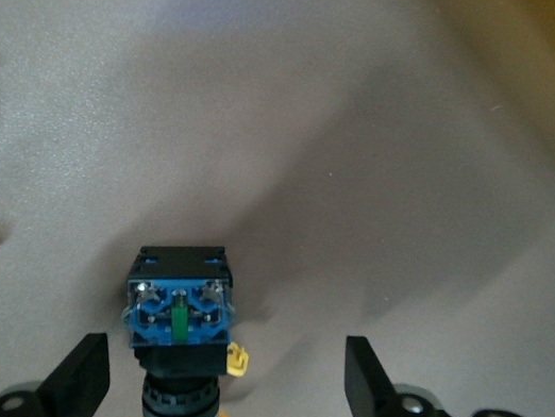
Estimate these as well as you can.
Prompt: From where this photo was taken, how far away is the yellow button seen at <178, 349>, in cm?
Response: about 13.8cm

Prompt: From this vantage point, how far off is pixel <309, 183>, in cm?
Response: about 15.8cm

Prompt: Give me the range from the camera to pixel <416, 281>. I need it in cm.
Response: about 17.7cm

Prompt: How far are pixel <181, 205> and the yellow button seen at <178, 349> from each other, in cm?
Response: about 5.1cm

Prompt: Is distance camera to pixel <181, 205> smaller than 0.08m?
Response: no

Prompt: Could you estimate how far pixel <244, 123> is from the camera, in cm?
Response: about 14.8cm

